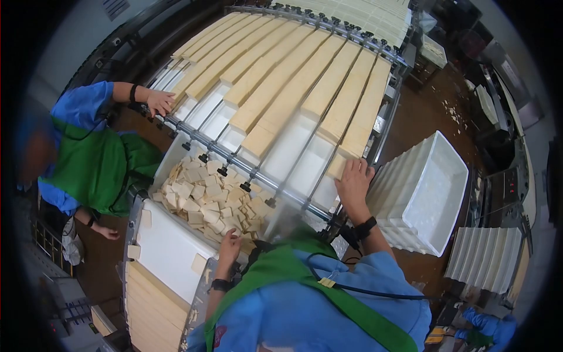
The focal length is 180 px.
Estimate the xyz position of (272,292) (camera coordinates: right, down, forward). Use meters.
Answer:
(-0.025, 0.178, 0.253)

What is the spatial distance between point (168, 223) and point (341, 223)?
0.637m

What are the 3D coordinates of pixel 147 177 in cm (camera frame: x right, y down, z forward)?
(-73.1, -2.2, 73.0)

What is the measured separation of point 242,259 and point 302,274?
1.738 feet

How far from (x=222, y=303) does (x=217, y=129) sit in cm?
57.2

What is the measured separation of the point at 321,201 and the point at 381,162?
1.428 m

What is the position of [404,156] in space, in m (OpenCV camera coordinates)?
(0.917, -0.201, 1.188)

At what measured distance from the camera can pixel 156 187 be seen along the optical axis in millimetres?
750

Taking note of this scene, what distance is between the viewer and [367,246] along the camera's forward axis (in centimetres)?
40.7

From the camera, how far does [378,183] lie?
1.401 meters

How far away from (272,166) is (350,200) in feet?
0.872

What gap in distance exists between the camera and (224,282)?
0.449m

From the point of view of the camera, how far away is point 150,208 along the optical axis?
1.957 ft

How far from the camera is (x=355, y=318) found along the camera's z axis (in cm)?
16.2

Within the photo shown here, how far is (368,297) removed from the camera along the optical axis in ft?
0.621

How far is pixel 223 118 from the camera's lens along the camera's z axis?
63.6cm

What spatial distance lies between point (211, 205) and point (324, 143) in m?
0.580

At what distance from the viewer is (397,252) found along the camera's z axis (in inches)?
70.40
